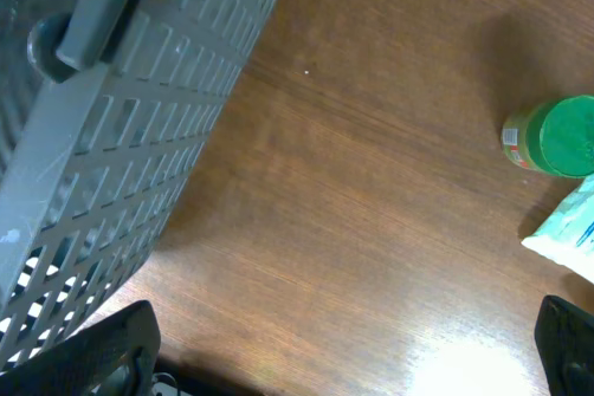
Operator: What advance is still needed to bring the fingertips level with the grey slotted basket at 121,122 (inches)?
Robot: Projected onto the approach axis, the distance from the fingertips to the grey slotted basket at 121,122 comes to 3.9 inches.
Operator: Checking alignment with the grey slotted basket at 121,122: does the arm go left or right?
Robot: Horizontally, the grey slotted basket at 121,122 is offset from the gripper to the left.
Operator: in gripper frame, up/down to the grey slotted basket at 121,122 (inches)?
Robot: The up/down move of the end effector in its own frame that lines it up with the grey slotted basket at 121,122 is 0.8 inches up.
